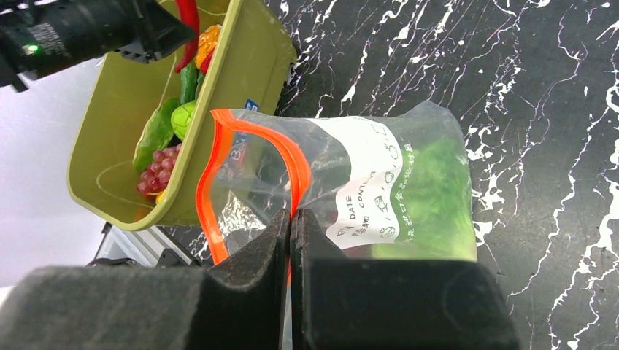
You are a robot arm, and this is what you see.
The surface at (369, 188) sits 172mm from the camera.
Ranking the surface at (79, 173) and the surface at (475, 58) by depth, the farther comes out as the surface at (79, 173).
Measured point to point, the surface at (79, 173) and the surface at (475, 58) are 587mm apart.
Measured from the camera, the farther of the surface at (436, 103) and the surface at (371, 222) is the surface at (436, 103).
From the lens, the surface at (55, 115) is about 548mm away.
